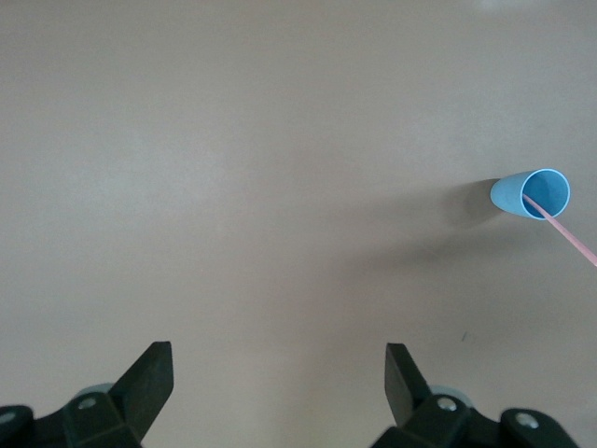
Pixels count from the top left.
Input: How far off is pixel (431, 86) from whoever took this picture?
Options: 1201 millimeters | 616 millimeters
Output: 616 millimeters
Input: How far off is pixel (323, 302) from whoever took this picture?
Options: 649 millimeters | 1183 millimeters
Output: 649 millimeters
Input: How far off is pixel (353, 428) from whoever took this picture?
Options: 1348 millimeters | 172 millimeters | 679 millimeters | 342 millimeters
Output: 679 millimeters
Input: How far off is pixel (173, 301) from whoever took this picture?
Options: 137 millimeters | 637 millimeters | 296 millimeters
Output: 637 millimeters
Input: How far off is pixel (574, 153) from whoever took this picture?
Options: 639 millimeters | 1105 millimeters | 369 millimeters
Output: 639 millimeters
